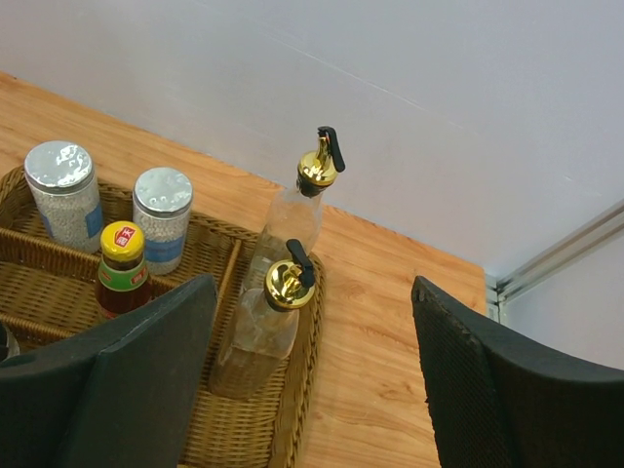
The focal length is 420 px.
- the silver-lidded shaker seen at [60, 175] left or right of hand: Left.
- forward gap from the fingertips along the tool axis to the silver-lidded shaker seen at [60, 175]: 21 cm.
